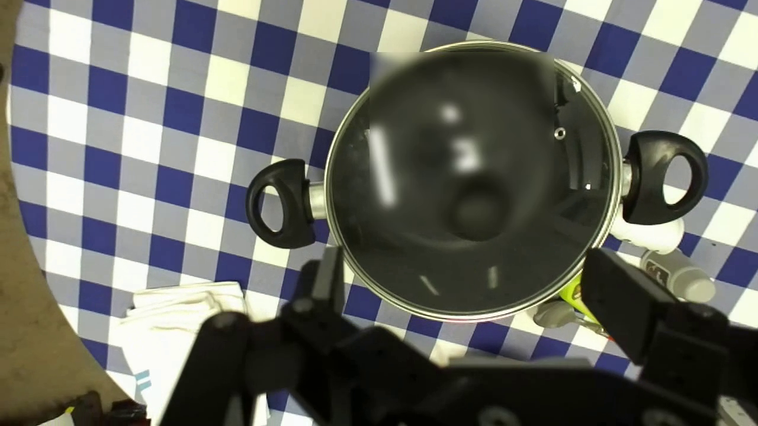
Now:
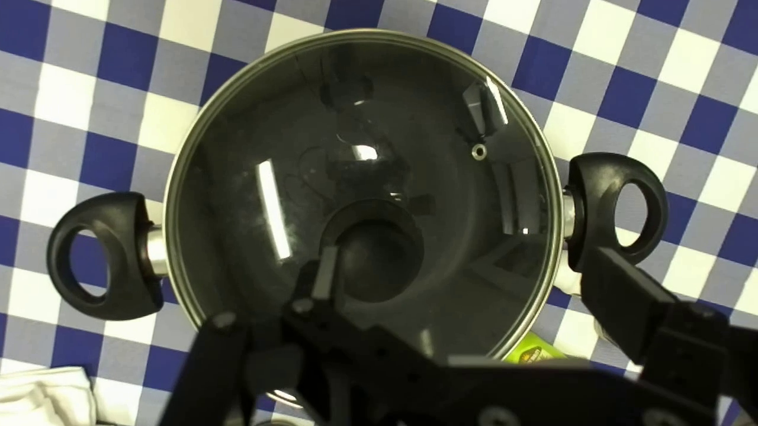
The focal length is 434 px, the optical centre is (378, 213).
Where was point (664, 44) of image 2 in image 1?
[727, 26]
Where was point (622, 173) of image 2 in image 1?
[673, 148]
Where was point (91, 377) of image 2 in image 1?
[243, 290]
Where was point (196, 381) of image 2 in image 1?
on the gripper
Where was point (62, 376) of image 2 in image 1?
[224, 288]
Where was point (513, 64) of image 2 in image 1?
[587, 46]
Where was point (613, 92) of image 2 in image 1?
[675, 70]
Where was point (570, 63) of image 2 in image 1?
[638, 45]
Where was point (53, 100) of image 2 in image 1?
[218, 83]
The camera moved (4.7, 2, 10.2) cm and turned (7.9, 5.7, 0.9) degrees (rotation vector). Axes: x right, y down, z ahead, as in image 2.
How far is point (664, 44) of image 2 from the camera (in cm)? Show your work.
Same point in image 1: (727, 26)
Lens distortion: small
Without the rotation = (727, 26) rotated by (-7.9, -5.7, -0.9) degrees = (645, 99)
Parallax in y = 99 - 44 = 55 px
Pixels from centre = 99 - 213 = -114 px
Depth = (focal length * move down - pixels from centre * move ahead) / parallax = (434 * 2 - (-114) * 10.2) / 55 = (868 - (-1162.8)) / 55 = 2030.8 / 55 = 36.9 cm
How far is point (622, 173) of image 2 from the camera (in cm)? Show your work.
Same point in image 1: (673, 148)
Lens distortion: small
Without the rotation = (673, 148) rotated by (-7.9, -5.7, -0.9) degrees = (610, 206)
Parallax in y = 206 - 173 = 33 px
Pixels from centre = 206 - 213 = -7 px
Depth = (focal length * move down - pixels from centre * move ahead) / parallax = (434 * 2 - (-7) * 10.2) / 33 = (868 - (-71.4)) / 33 = 939.4 / 33 = 28.5 cm
